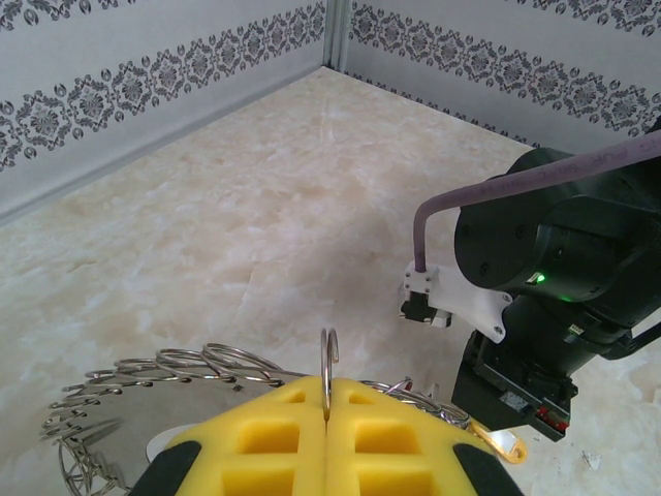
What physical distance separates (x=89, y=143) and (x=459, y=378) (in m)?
0.524

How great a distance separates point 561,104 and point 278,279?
0.576 m

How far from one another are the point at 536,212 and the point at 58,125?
53.6 cm

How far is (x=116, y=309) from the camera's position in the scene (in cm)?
38.7

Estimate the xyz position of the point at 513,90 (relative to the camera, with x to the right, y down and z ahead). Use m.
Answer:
(0.332, -0.281, 0.703)

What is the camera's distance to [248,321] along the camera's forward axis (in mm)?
390

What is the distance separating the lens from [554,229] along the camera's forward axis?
176mm

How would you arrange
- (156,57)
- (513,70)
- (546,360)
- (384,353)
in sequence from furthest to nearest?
(513,70)
(156,57)
(384,353)
(546,360)

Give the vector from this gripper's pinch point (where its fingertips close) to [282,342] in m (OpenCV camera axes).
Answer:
(-0.039, 0.050, 0.284)

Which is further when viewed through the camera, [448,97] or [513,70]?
[448,97]

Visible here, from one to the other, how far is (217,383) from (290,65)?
0.780 m

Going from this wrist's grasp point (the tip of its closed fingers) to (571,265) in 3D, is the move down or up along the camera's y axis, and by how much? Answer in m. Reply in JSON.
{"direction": "up", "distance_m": 0.028}

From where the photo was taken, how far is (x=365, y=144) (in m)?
0.627

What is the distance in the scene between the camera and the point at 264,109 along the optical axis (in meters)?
0.677

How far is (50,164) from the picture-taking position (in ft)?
1.638

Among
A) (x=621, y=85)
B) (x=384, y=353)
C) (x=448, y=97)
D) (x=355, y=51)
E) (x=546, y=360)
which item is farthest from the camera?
(x=355, y=51)

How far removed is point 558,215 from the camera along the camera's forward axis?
17.2 centimetres

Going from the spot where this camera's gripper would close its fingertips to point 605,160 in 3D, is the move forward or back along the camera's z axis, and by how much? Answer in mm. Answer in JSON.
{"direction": "forward", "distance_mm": 38}

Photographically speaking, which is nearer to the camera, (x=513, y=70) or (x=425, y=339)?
(x=425, y=339)

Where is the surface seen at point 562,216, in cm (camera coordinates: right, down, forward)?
(10.2, -1.5, 17.2)

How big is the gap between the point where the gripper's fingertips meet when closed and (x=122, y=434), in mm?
92

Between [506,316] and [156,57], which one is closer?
[506,316]

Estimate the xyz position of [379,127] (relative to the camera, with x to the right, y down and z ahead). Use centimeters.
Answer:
(9.1, -20.2, 66.4)

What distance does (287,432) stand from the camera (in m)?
0.072

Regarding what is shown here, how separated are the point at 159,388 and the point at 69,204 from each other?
17.77 inches

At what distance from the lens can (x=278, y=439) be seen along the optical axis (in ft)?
0.240

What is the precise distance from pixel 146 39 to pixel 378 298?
44.9 cm
